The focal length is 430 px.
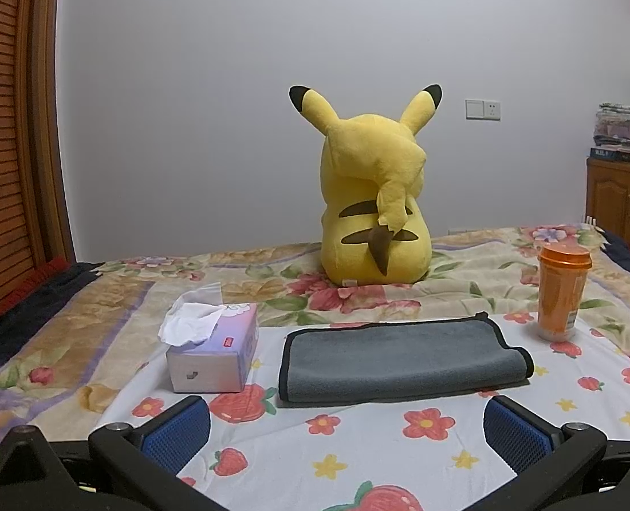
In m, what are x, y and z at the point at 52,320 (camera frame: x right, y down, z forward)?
(-0.493, 0.106, 0.680)

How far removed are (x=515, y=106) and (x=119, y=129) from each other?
1800 millimetres

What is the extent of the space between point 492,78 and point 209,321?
174.6 cm

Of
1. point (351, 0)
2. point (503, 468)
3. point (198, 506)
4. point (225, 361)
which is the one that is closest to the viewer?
point (198, 506)

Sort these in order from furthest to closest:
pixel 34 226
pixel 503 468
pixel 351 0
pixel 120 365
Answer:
pixel 351 0
pixel 34 226
pixel 120 365
pixel 503 468

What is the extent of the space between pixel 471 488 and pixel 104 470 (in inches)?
12.61

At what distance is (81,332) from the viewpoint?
0.649 m

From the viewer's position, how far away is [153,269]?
3.294 feet

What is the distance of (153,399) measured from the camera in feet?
1.509

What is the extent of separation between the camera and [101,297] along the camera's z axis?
79.7cm

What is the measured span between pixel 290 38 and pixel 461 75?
76.0 centimetres

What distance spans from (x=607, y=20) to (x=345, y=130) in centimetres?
189.7

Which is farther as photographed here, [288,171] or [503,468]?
[288,171]

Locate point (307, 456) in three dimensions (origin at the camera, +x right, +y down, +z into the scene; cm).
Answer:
(-1.0, 18.5, 36.2)

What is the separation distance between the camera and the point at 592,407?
377 mm

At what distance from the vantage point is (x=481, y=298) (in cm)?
75.2

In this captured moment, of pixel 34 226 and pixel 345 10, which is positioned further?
pixel 345 10

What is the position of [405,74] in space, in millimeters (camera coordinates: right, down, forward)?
(374, -796, 1711)

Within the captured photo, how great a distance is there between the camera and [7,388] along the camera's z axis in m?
0.458

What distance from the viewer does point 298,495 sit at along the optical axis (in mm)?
314

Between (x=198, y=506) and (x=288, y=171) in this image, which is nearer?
(x=198, y=506)

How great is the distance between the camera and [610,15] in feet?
5.097

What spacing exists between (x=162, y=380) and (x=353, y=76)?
1563 mm
